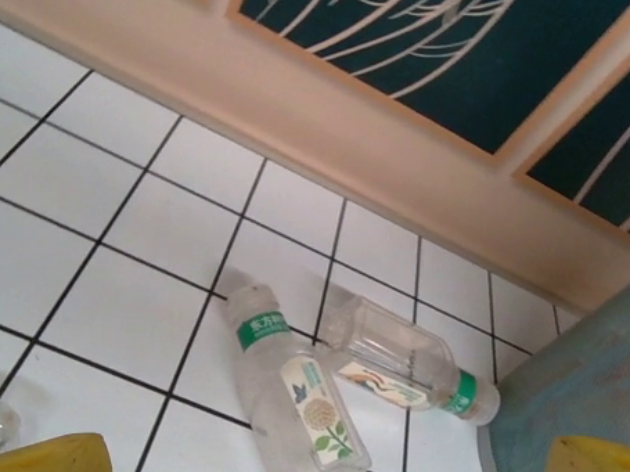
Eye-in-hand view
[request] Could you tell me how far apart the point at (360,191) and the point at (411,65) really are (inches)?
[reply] about 6.3 inches
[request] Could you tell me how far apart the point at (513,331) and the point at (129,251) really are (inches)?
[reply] about 16.5 inches
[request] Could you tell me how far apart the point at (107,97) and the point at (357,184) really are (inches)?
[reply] about 11.3 inches
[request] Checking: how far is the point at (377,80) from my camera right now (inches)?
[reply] about 22.5 inches
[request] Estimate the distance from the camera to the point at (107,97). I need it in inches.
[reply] about 21.9 inches
